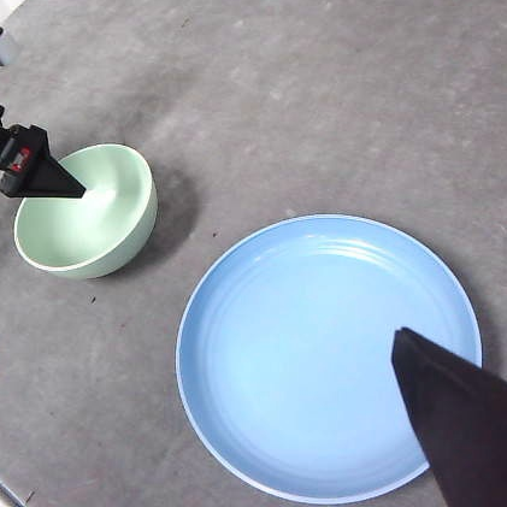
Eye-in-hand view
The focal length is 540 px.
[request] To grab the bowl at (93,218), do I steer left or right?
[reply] Left
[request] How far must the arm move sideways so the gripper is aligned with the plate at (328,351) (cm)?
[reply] Right 9.3 cm
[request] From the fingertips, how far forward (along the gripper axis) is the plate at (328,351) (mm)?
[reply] About 213 mm
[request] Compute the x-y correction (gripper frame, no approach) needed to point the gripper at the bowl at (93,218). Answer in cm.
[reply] Left 9.7 cm, down 12.1 cm
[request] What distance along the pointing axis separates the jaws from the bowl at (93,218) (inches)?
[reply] About 15.2 in
